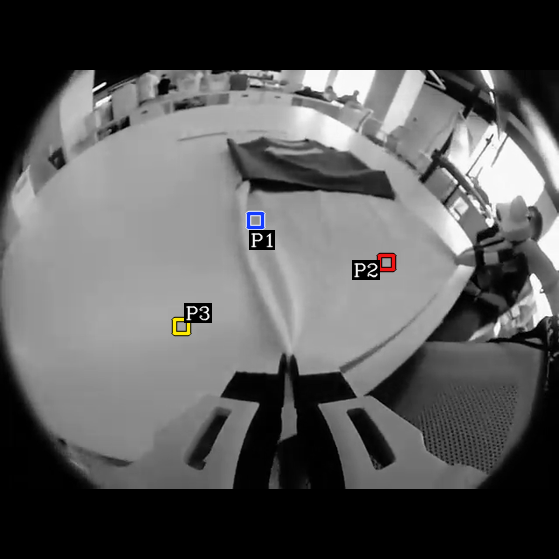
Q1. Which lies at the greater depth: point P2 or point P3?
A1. Point P2

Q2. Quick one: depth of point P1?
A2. About 7.9 in

